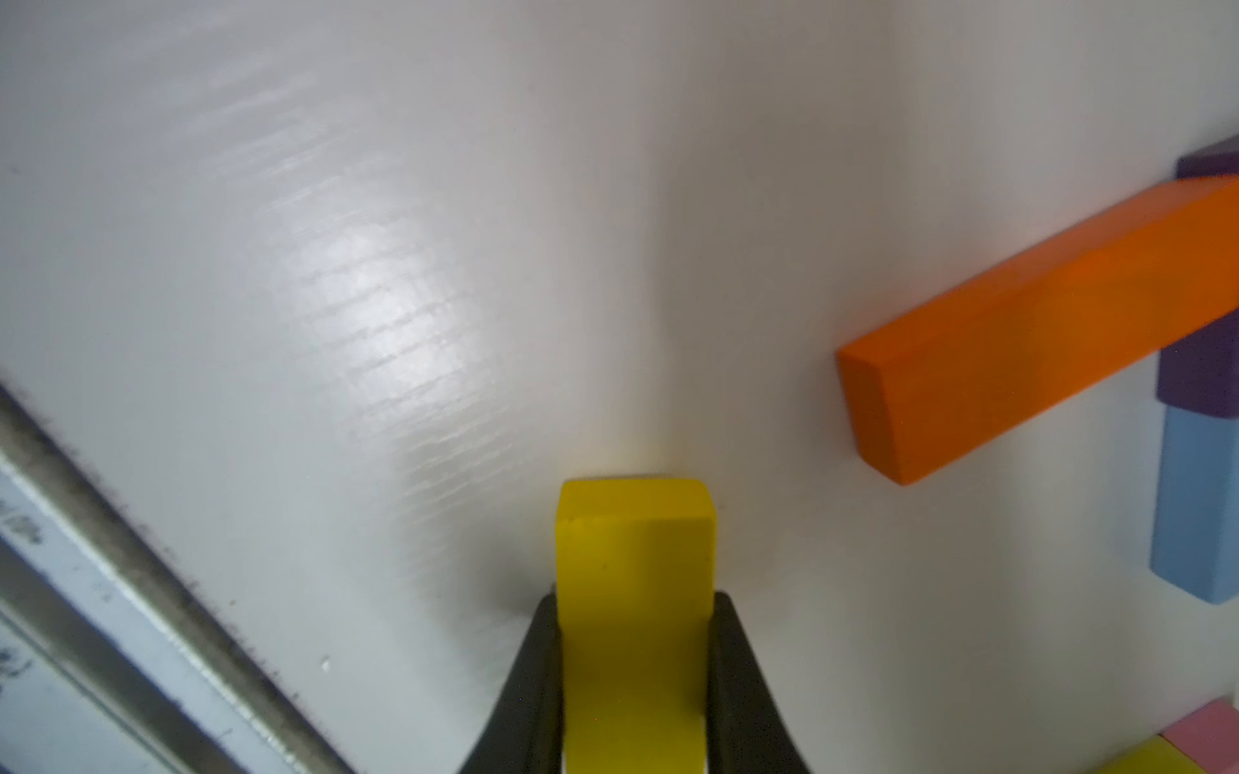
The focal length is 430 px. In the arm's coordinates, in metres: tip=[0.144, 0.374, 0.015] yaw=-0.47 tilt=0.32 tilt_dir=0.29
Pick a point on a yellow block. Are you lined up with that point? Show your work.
Yellow block: pixel (634, 569)
Where the gripper would land: (625, 630)
Error right in the picture ≈ -0.001 m
Error up in the picture ≈ 0.023 m
Picture right, in the arm's axes = (cos(yaw), sin(yaw)) = (cos(-0.47), sin(-0.47)) = (0.892, -0.453)
Picture up, in the arm's axes = (-sin(yaw), cos(yaw)) = (0.453, 0.892)
Move = error right × picture right + error up × picture up = -0.001 × (0.892, -0.453) + 0.023 × (0.453, 0.892) = (0.010, 0.021) m
New position = tip + move = (0.144, 0.374) + (0.010, 0.021) = (0.154, 0.395) m
Length of the move = √(0.010² + 0.021²) = 0.023 m
Lined up (within 0.02 m)? 0.023 ≥ 0.02, so no
